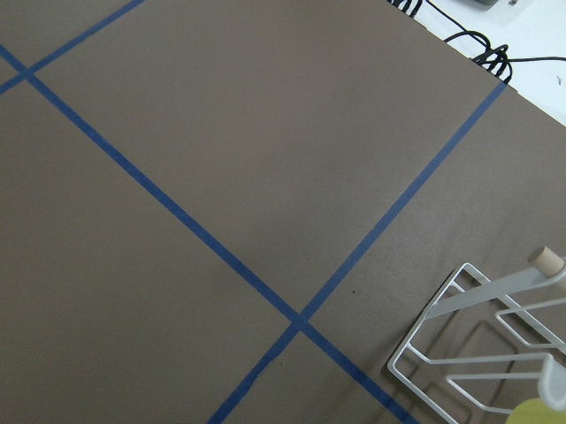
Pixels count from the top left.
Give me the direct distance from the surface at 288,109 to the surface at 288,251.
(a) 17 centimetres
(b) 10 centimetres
a
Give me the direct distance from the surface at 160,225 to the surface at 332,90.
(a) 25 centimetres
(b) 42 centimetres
a
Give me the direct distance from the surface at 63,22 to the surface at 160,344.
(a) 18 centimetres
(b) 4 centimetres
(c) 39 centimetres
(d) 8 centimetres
c
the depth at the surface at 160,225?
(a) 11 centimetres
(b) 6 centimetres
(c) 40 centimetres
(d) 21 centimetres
c
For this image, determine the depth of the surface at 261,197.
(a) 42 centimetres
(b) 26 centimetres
a
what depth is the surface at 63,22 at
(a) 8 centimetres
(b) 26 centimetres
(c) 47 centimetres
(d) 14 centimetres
c
